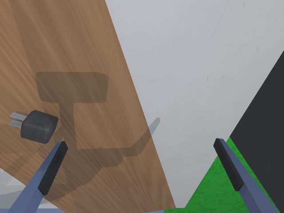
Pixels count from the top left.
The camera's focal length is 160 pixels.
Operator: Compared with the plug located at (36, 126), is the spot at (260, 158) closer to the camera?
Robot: Nope
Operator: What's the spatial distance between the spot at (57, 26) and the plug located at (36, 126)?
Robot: 4.1 inches
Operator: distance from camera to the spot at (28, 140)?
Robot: 8.3 inches
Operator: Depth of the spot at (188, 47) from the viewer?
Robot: 5.8 inches
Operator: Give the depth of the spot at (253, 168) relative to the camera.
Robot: 19.1 inches
